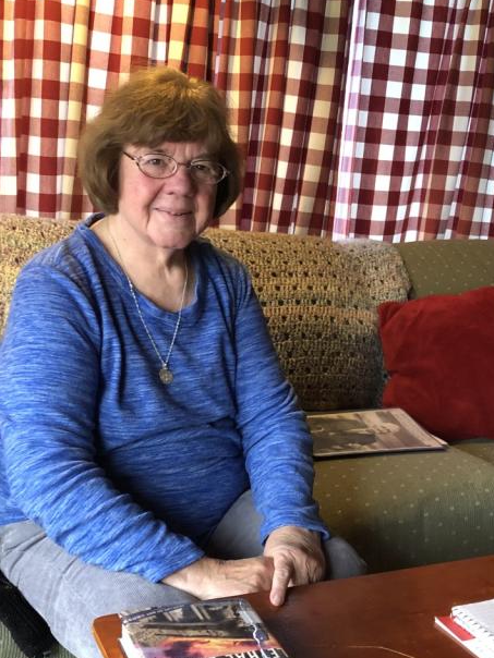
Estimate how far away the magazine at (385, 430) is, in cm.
197.1
